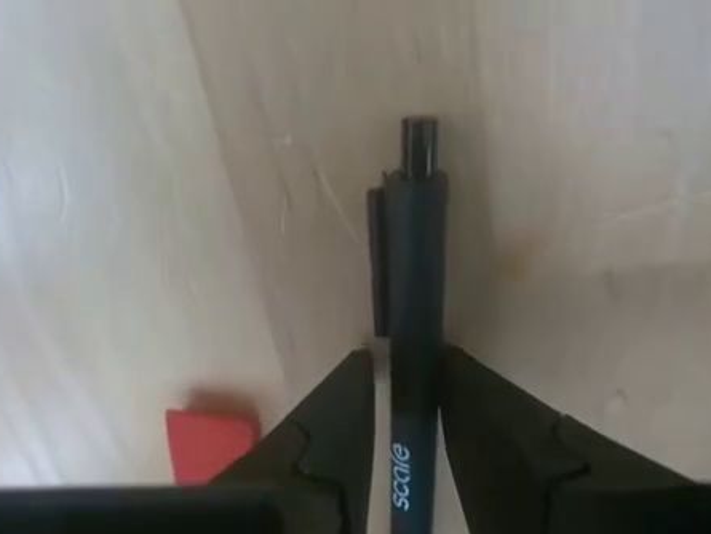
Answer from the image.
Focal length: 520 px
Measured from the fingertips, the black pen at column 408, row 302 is 2.7 cm away.
